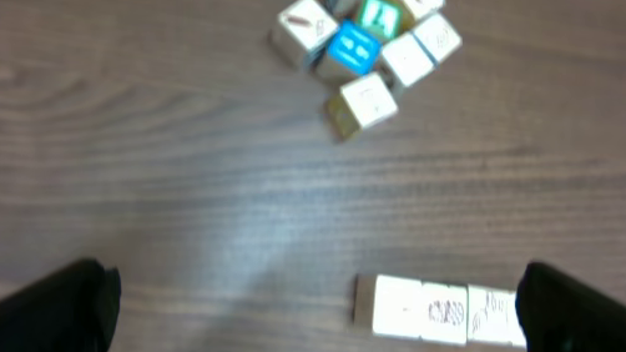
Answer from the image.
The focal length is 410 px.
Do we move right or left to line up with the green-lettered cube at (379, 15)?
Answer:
Looks like right.
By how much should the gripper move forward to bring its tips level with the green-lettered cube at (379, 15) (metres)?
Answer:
Close to 0.222 metres.
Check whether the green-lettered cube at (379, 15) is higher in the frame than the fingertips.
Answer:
Yes.
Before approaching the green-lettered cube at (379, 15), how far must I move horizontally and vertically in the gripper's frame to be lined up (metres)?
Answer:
You'd move 0.053 metres right and 0.026 metres up.
